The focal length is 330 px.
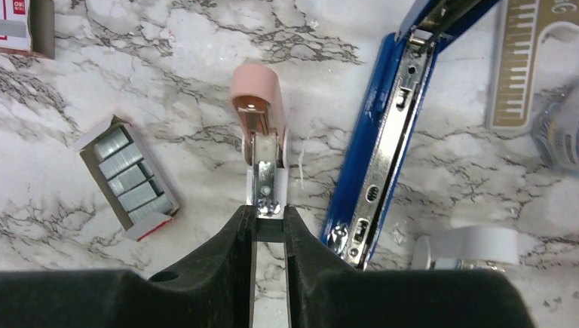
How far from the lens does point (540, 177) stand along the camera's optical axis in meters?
0.20

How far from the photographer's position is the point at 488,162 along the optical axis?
20.7 cm

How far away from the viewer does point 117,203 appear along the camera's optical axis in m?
0.23

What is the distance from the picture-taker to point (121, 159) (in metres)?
0.22

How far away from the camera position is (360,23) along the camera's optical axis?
7.91 inches

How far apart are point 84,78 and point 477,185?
273 millimetres

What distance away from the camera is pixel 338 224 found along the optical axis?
0.693 ft

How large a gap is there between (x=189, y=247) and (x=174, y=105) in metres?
0.10

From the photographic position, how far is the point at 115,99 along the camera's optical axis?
0.733 ft

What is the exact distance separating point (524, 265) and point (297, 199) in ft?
0.51

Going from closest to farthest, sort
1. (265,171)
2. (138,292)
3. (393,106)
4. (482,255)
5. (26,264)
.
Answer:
1. (138,292)
2. (482,255)
3. (393,106)
4. (265,171)
5. (26,264)

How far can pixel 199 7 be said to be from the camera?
0.21 m

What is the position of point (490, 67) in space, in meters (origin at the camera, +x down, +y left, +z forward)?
(-0.058, -0.120, 0.198)

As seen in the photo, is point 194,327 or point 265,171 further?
point 265,171

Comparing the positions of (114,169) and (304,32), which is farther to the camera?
(114,169)

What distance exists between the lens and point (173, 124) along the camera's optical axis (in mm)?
223

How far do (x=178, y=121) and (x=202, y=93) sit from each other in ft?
0.08

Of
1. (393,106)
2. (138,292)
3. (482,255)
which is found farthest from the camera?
(393,106)

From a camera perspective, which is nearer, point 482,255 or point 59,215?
point 482,255

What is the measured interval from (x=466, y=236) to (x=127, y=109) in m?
0.22

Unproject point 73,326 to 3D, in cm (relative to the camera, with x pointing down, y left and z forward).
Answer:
(1.6, 2.1, 3.0)

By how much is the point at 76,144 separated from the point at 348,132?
0.18 m

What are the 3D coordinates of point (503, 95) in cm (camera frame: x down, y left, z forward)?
(-4.0, -12.5, 19.3)
